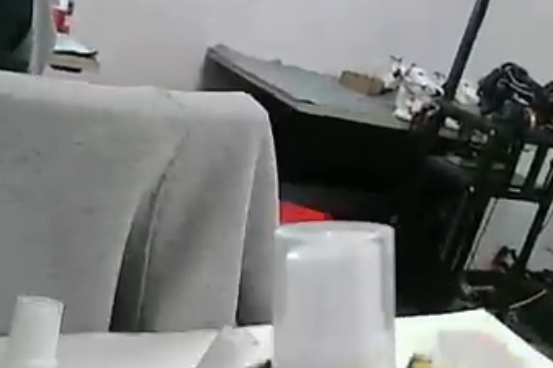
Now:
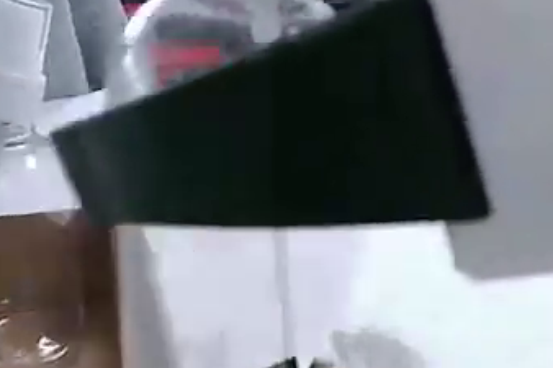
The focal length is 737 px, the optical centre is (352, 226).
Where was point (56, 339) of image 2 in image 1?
out of view
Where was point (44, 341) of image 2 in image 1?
out of view
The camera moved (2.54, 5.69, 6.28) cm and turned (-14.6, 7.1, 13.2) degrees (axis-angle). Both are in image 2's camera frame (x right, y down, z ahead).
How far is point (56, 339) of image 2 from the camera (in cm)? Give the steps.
Same point in image 1: out of view, so can't triangulate
Depth ≈ 31.7 cm
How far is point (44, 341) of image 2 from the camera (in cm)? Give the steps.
Same point in image 1: out of view, so can't triangulate
Depth ≈ 31.5 cm
